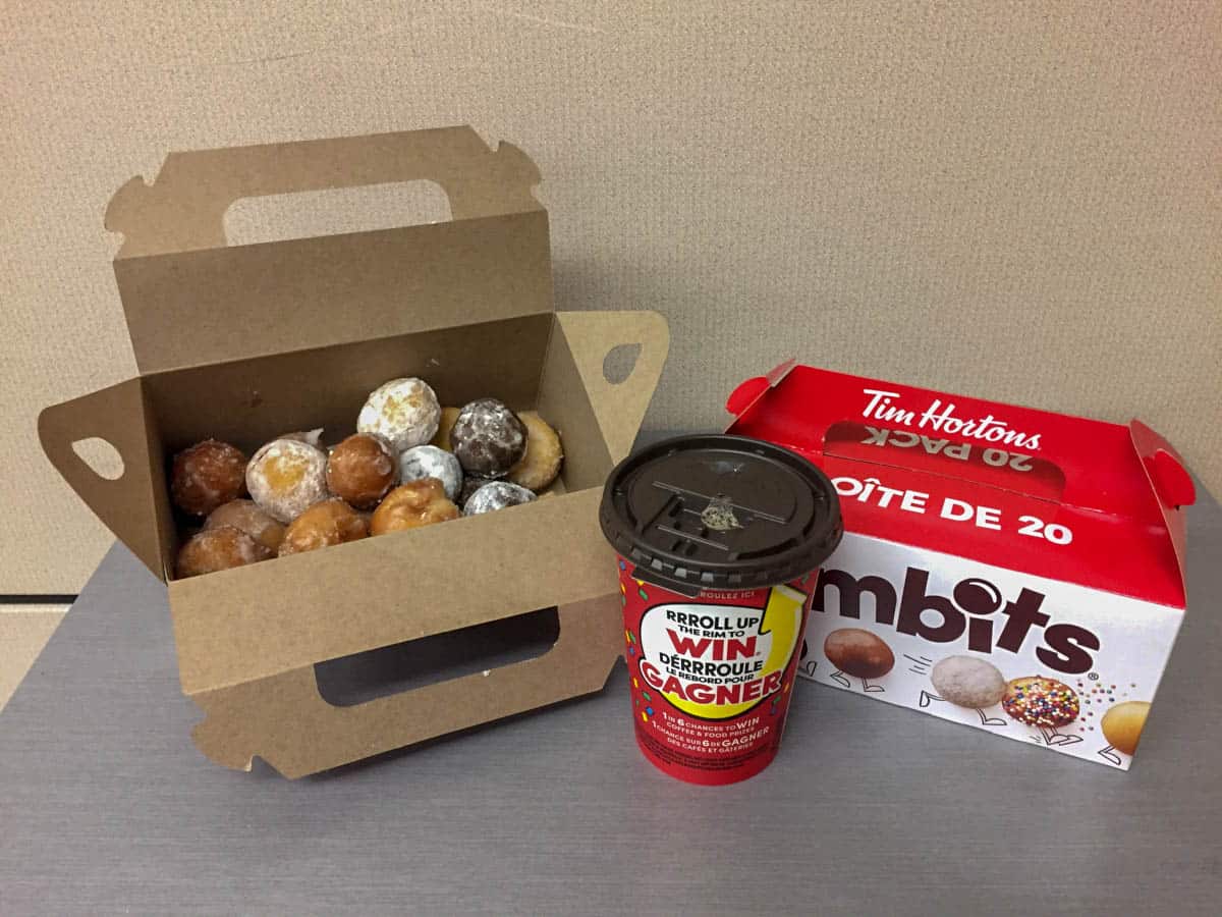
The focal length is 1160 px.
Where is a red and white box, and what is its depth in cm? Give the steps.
Pixel: (988, 556)
Edges: (738, 387), (1160, 678)
Span in pixels = sqrt((1160 - 738)^2 + (678 - 387)^2) = 513 px
Real span ≈ 21.9 cm
Distance = focal length * real span / span in pixels = 1160 * 21.9 / 513 = 49.5 cm
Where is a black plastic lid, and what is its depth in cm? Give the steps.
Pixel: (719, 515)
Edges: (599, 507), (838, 520)
Span in pixels = sqrt((838 - 599)^2 + (520 - 507)^2) = 239 px
Real span ≈ 9.3 cm
Distance = focal length * real span / span in pixels = 1160 * 9.3 / 239 = 45.1 cm
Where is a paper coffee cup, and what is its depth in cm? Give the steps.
Pixel: (716, 594)
Edges: (704, 783), (723, 435)
Span in pixels = sqrt((723 - 704)^2 + (783 - 435)^2) = 349 px
Real span ≈ 13.6 cm
Distance = focal length * real span / span in pixels = 1160 * 13.6 / 349 = 45.2 cm
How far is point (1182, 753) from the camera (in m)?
0.487
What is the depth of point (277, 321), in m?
0.575
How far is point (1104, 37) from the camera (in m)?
0.610
